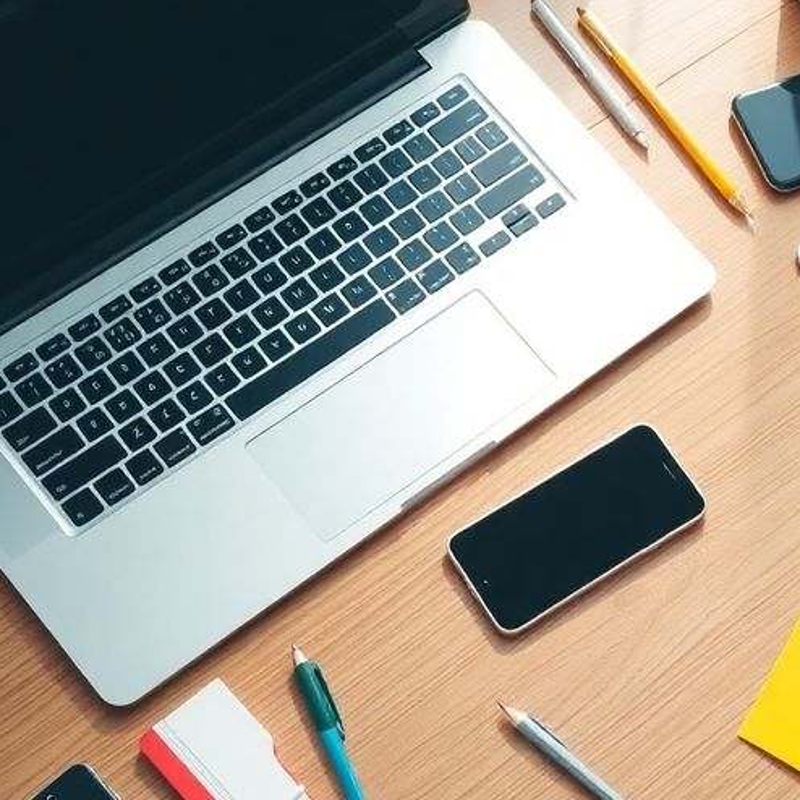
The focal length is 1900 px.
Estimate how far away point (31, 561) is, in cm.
96.8
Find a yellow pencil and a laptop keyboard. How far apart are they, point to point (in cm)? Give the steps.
Yellow pencil: at (664, 112), depth ~ 107.8 cm
Laptop keyboard: at (263, 302), depth ~ 101.4 cm
Gap across the image ~ 24.4 cm
Depth gap = 107.8 - 101.4 = 6.4 cm
Straight-line distance = sqrt(gap across the image**2 + depth gap**2) = sqrt(24.4**2 + 6.4**2) = 25.2 cm
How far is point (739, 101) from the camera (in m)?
1.083
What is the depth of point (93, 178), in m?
0.984
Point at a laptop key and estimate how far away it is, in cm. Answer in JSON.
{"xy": [310, 361], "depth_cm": 100.7}
